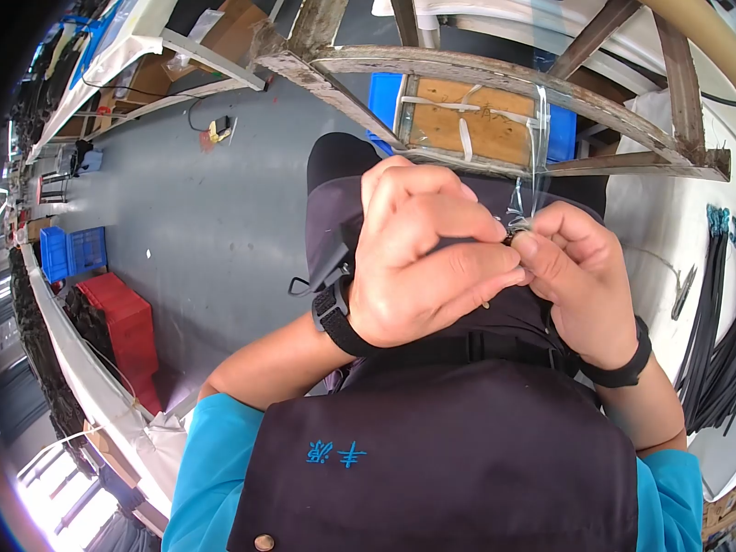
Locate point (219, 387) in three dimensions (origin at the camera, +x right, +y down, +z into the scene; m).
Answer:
(-0.159, 0.113, 0.251)

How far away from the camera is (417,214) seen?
0.117m

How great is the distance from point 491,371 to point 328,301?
124 millimetres

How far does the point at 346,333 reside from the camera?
200 mm

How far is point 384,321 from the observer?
0.488 feet

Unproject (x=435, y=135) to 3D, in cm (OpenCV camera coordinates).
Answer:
(14.2, -31.2, 55.8)

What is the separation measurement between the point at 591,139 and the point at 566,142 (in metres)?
0.254

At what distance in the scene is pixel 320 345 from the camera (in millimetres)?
212

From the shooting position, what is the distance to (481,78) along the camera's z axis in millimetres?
126

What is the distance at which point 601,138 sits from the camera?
554 millimetres

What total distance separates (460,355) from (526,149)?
514mm

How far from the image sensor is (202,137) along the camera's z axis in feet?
3.713

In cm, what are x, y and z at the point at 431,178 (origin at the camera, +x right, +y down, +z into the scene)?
(3.1, -4.8, 13.2)

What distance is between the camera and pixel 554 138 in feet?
1.675

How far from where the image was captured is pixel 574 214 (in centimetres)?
13.5

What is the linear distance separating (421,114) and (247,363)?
585 mm
